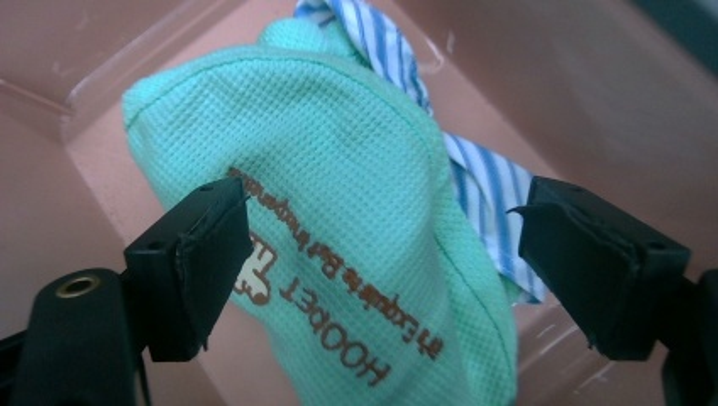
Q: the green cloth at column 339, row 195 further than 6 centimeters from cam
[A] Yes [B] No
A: A
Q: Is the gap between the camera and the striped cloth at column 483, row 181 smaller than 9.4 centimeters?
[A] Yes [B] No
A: B
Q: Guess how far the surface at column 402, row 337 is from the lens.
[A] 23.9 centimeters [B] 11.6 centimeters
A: B
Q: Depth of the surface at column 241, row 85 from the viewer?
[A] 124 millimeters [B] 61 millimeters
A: A
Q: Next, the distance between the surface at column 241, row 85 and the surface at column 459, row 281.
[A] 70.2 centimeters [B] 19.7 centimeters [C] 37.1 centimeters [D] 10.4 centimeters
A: D
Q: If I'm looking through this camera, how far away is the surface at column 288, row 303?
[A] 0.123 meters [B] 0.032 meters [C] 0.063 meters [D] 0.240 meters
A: A
